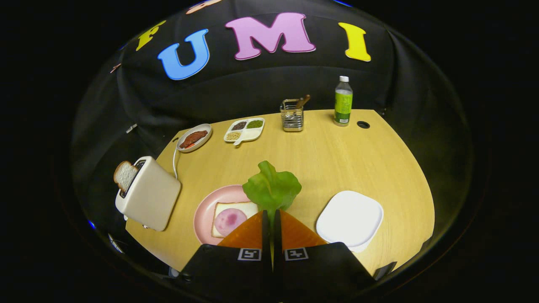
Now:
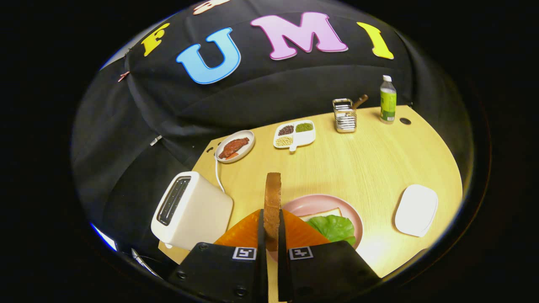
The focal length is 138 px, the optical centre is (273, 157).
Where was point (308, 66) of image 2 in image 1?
[271, 66]
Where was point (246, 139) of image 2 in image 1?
[205, 132]
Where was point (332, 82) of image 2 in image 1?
[293, 82]
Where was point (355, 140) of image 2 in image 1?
[298, 140]
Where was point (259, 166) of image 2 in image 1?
[208, 156]
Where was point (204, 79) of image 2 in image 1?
[176, 76]
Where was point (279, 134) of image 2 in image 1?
[232, 129]
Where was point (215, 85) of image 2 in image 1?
[185, 81]
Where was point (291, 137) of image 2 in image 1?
[240, 132]
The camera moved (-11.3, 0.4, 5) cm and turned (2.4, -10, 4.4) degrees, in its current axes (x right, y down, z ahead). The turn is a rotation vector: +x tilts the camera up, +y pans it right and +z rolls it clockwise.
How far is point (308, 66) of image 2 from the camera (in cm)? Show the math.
Match in image 1: (271, 66)
Lens distortion: too large to triangulate
Depth ≈ 46.8 cm
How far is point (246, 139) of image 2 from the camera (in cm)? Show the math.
Match in image 1: (205, 132)
Lens distortion: too large to triangulate
Depth ≈ 61.6 cm
